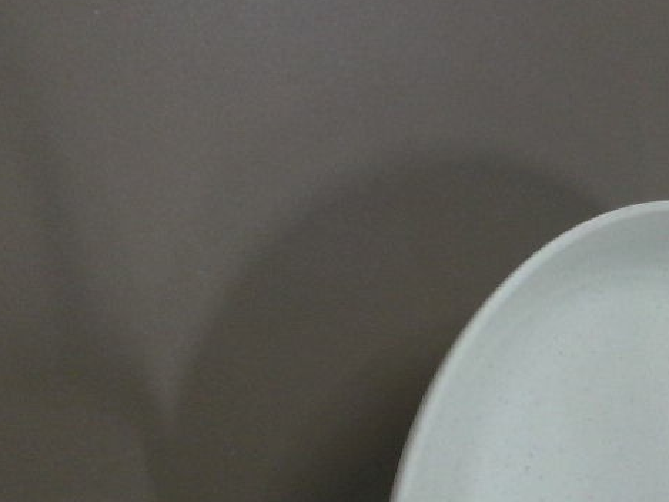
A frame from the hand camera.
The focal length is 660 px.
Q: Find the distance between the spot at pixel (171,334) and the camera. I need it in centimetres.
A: 18.6 cm
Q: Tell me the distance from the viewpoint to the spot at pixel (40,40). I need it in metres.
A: 0.177 m
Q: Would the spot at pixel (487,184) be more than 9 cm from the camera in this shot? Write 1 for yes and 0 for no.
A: 1
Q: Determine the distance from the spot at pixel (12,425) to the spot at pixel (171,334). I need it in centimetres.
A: 4.6 cm
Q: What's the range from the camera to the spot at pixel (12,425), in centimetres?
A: 17.0 cm
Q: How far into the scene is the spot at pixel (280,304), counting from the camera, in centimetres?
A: 19.8 cm
